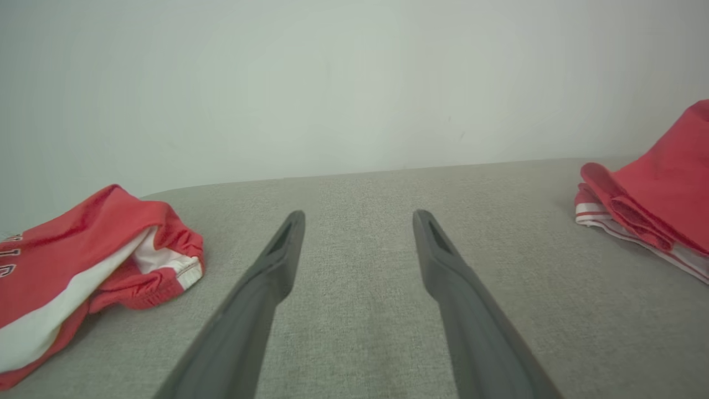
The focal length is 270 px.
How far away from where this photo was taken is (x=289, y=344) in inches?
6.96

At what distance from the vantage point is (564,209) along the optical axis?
0.934ft

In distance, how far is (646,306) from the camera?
183 millimetres

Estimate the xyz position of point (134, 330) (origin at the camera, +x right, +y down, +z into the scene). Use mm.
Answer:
(-160, 87, 190)

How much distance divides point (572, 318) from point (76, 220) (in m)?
0.404

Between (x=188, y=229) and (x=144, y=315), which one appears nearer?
(x=144, y=315)

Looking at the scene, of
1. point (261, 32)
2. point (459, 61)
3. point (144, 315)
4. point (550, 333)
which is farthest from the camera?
point (459, 61)

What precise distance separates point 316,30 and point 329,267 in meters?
0.412

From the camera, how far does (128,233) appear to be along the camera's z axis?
0.672ft

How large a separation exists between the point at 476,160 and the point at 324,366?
0.546 metres

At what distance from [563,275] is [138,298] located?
32.8 cm

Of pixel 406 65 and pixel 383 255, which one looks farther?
pixel 406 65

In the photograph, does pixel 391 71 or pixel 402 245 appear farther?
pixel 391 71

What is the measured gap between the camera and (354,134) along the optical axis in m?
0.534

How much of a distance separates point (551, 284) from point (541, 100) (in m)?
0.482

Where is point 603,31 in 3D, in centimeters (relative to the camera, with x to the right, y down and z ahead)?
(46.5, -33.7, 46.7)

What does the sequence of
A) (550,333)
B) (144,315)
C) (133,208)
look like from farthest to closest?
(133,208), (144,315), (550,333)

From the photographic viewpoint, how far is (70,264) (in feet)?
0.621

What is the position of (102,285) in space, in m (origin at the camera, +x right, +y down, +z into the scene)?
(-0.185, 0.054, 0.191)

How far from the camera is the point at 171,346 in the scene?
0.589ft

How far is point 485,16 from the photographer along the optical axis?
1.465ft

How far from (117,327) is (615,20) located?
83.7 cm

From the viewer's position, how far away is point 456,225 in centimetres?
26.8
